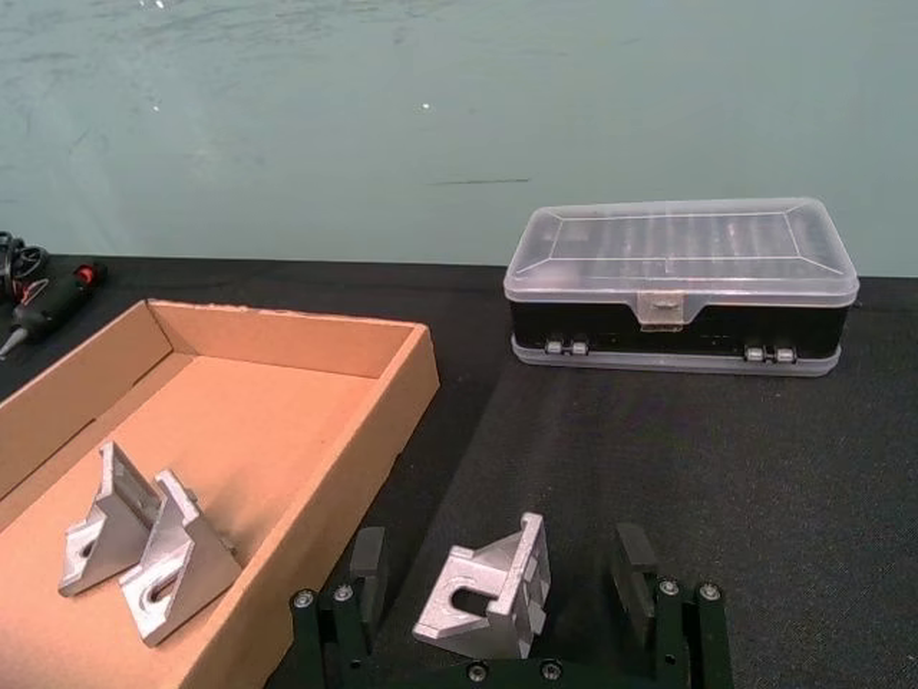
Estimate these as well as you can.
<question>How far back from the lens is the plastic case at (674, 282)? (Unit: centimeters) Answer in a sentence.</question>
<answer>In this image, the depth of the plastic case at (674, 282) is roughly 26.1 cm.</answer>
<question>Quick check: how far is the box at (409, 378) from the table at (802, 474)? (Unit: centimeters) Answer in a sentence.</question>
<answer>Taking depth into account, the box at (409, 378) and the table at (802, 474) are 17.1 cm apart.</answer>
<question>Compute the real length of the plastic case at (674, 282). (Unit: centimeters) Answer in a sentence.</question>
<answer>Measured end to end, the plastic case at (674, 282) is approximately 15.4 cm.</answer>
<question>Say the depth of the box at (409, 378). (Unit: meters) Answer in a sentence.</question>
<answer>Seen from the camera, the box at (409, 378) lies at a depth of 0.269 m.</answer>
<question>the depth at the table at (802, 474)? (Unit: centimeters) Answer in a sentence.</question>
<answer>From the viewpoint of this photo, the table at (802, 474) is 22.5 cm away.</answer>
